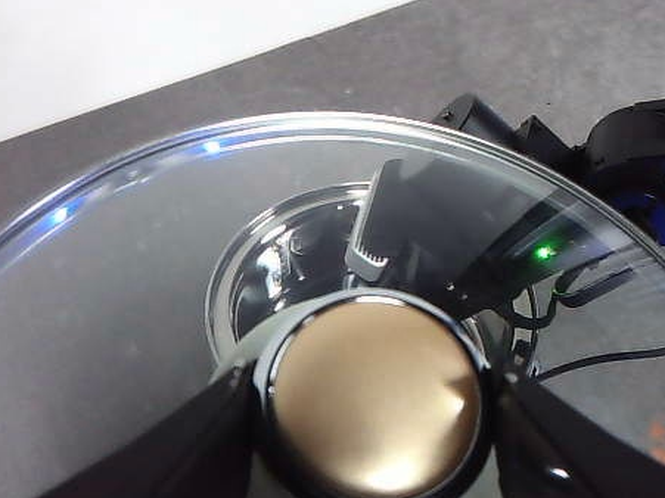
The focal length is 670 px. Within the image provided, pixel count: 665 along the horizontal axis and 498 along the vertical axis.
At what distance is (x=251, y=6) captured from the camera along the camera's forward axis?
0.854 m

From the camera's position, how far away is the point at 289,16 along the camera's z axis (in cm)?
89.6

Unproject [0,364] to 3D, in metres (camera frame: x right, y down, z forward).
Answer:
(-0.096, 0.033, 0.201)

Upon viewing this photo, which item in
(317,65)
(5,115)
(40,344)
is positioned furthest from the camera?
(317,65)

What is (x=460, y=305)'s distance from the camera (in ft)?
0.783

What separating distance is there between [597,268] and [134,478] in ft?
0.590

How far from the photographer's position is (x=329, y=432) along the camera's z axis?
111mm

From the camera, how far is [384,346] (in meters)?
0.118

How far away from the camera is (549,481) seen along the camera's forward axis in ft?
0.306

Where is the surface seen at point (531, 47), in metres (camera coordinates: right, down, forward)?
(0.281, -0.285, 0.932)

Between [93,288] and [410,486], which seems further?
[93,288]

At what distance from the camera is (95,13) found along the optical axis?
0.753m

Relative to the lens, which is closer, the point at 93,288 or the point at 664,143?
the point at 93,288

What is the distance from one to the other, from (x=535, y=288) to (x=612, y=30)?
87.0cm

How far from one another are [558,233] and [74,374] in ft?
0.538

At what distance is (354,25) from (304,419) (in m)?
0.924

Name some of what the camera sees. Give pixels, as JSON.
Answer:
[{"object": "glass lid", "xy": [83, 290]}]

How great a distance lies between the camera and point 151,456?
9.3cm
